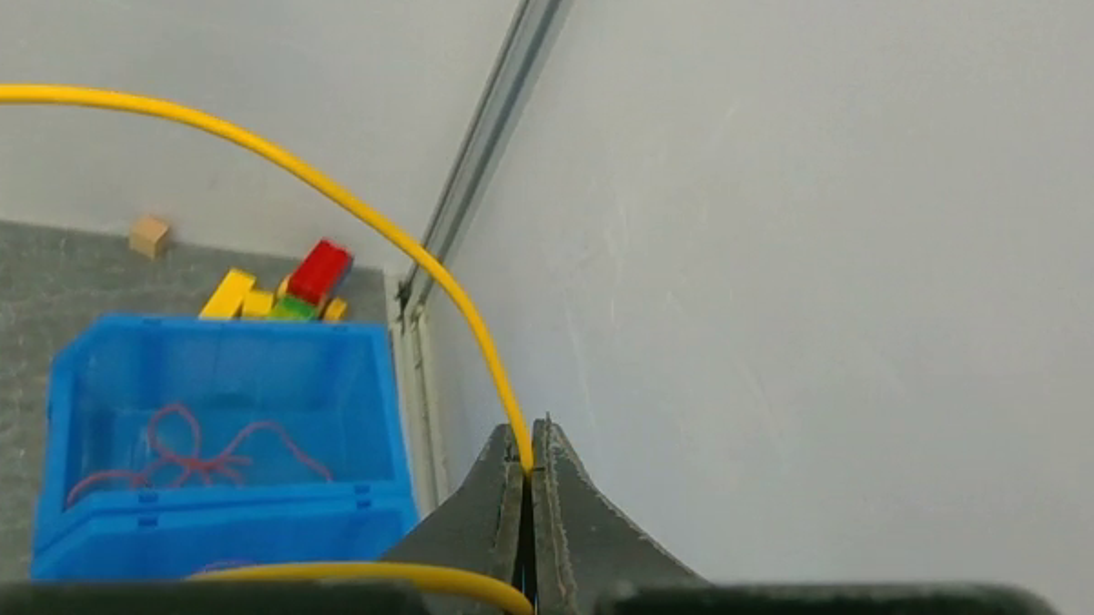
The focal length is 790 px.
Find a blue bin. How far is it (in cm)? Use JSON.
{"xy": [301, 377], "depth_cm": 65.9}
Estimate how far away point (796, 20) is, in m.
0.37
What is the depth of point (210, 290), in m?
0.74
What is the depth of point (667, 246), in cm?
44.8
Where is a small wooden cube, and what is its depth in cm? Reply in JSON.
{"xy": [151, 231], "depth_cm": 71.9}
